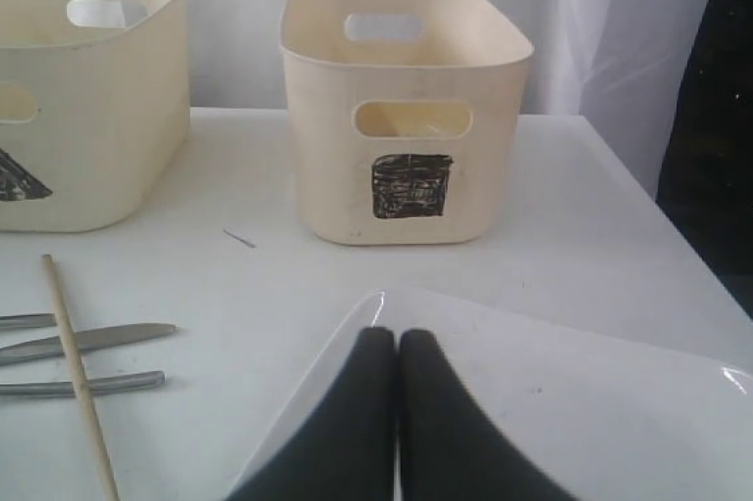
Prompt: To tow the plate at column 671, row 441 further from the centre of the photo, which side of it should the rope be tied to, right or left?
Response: Right

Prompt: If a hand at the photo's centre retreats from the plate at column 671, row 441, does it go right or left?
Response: Left

